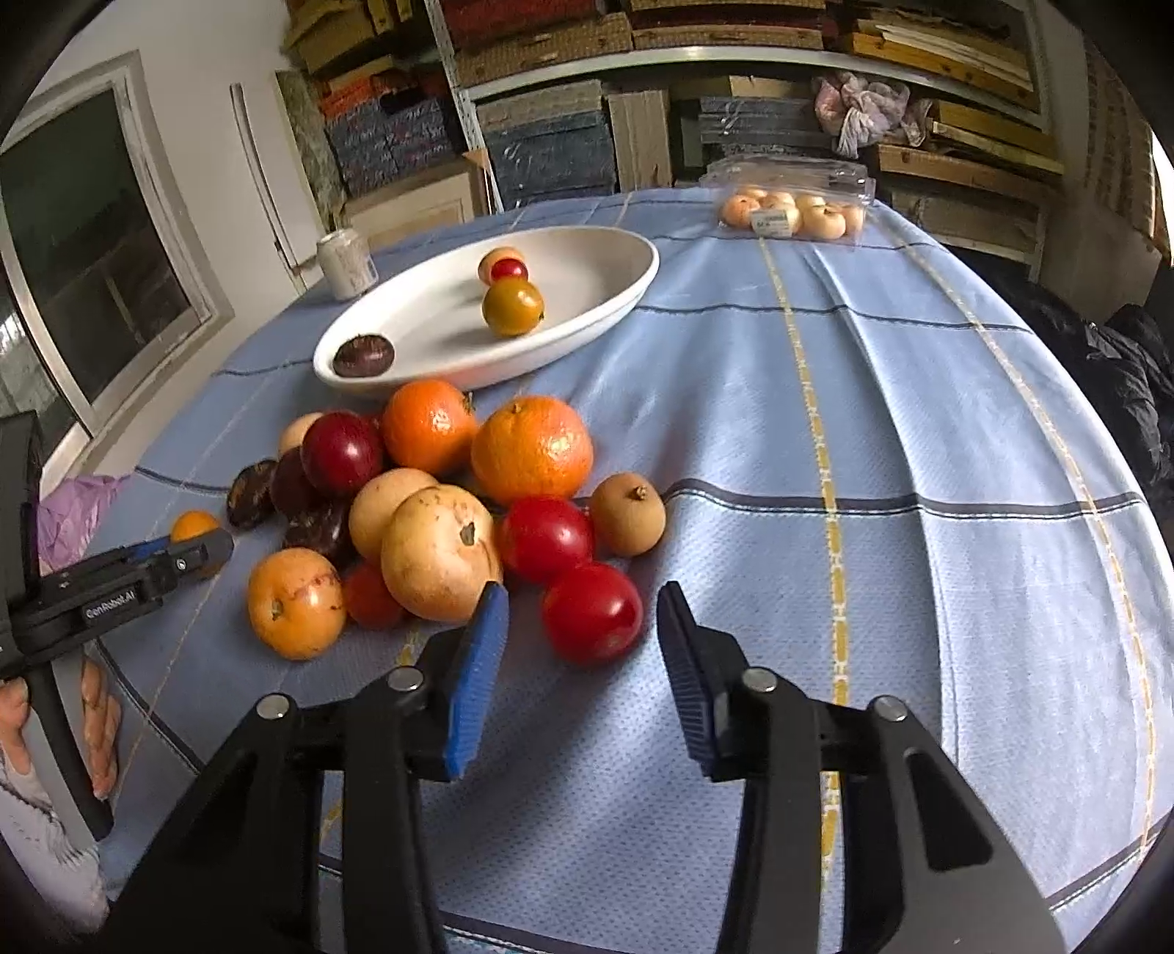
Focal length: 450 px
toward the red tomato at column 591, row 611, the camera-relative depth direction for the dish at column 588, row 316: closer
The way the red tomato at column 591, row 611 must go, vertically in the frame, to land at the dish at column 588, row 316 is up.
